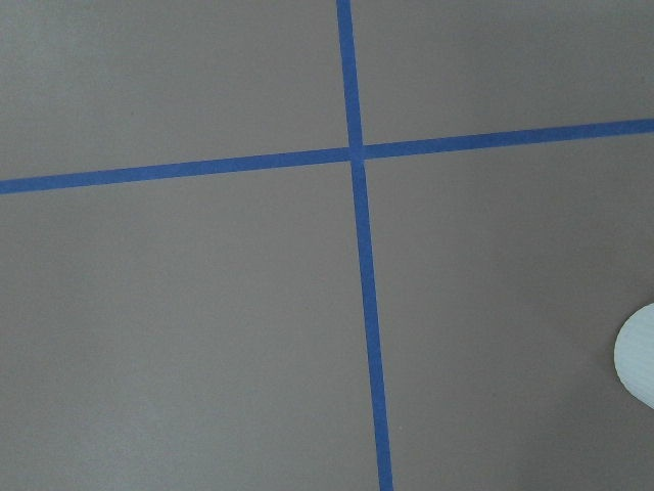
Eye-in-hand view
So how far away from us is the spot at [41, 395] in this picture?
approx. 35.1 centimetres

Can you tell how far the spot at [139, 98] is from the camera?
approx. 34.0 centimetres

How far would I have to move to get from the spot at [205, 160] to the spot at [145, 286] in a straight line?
approx. 10.2 centimetres

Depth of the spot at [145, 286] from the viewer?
approx. 34.6 centimetres

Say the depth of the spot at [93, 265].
approx. 34.6 centimetres

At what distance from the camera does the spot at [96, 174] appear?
approx. 34.3 centimetres

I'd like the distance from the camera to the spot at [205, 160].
approx. 34.1 centimetres

